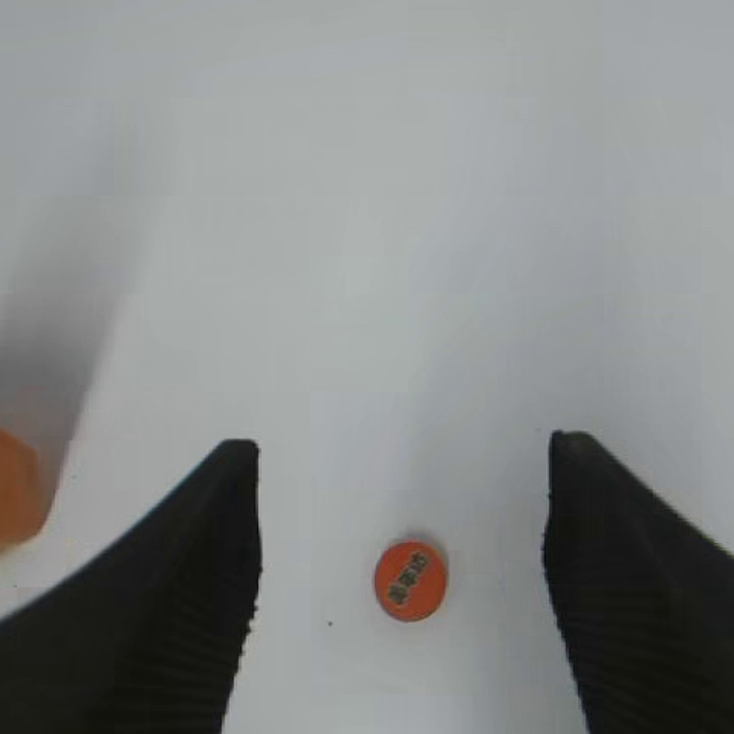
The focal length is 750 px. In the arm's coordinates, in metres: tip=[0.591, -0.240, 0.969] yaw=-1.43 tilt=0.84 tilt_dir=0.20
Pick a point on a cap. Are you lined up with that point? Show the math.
Cap: pixel (409, 578)
Where the gripper would land if lowered vertically: (426, 597)
Error right in the picture ≈ -0.006 m
Error up in the picture ≈ 0.007 m
Picture right, in the arm's axes = (cos(yaw), sin(yaw)) = (cos(-1.43), sin(-1.43)) = (0.140, -0.990)
Picture up, in the arm's axes = (-sin(yaw), cos(yaw)) = (0.990, 0.140)
Move = error right · picture right + error up · picture up = -0.006 · (0.140, -0.990) + 0.007 · (0.990, 0.140) = (0.006, 0.007) m
New position = tip + move = (0.591, -0.240) + (0.006, 0.007) = (0.597, -0.233) m
Distance to move = √(0.006² + 0.007²) = 0.009 m
Lined up (within 0.02 m)? 0.009 < 0.02, so yes
